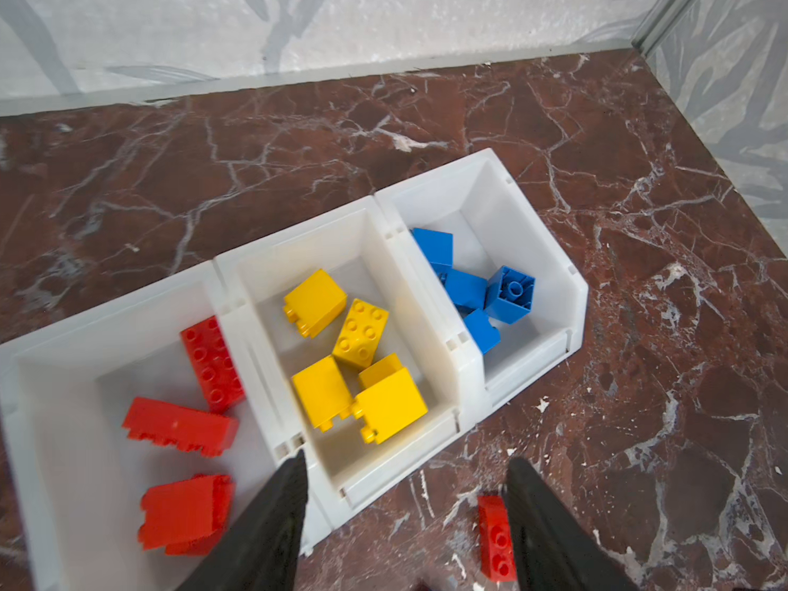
If pixel rows were numbered from the bottom of the photo upward, which of the blue plastic brick at pixel <487, 338> or the red lego at pixel <180, 427> would sit on a higher-numbered row?
the blue plastic brick
Listing the red lego at pixel <180, 427> and the blue plastic brick at pixel <487, 338> by position from left to right, someone accidentally reversed the order. Which ended up first, the blue plastic brick at pixel <487, 338> or the red lego at pixel <180, 427>?
the blue plastic brick
If this photo were rotated a quarter turn counterclockwise, would the small yellow lego at pixel <314, 303> end up above or below the red lego at pixel <180, 427>?
above
Moving the center of a region of interest from the small yellow lego at pixel <314, 303> over to the blue plastic brick at pixel <487, 338>, is the horizontal move to the right or left?
right
